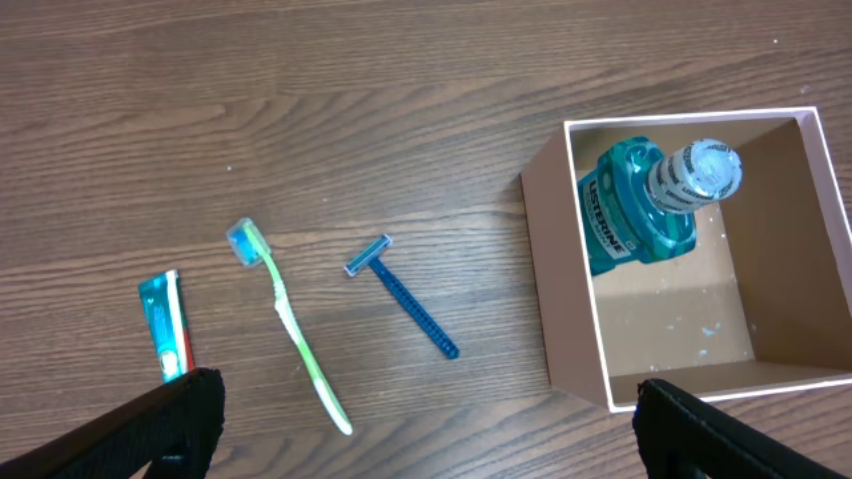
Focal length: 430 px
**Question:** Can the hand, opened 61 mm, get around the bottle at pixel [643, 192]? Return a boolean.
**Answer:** false

